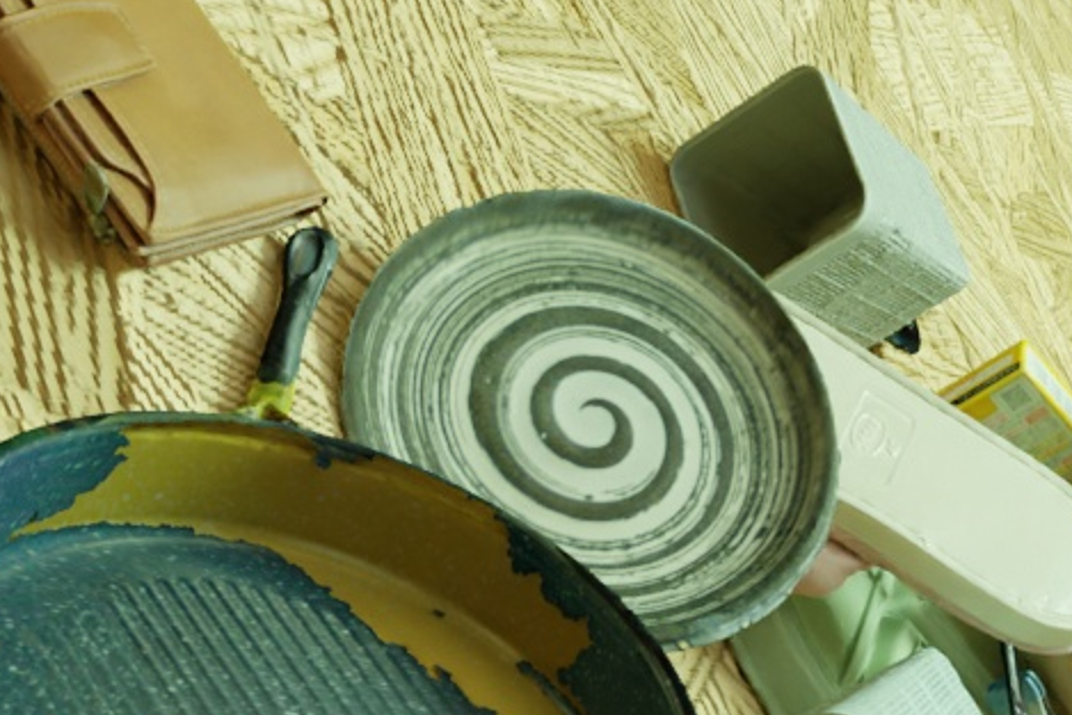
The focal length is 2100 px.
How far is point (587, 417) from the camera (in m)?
0.71
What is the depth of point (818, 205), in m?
0.94
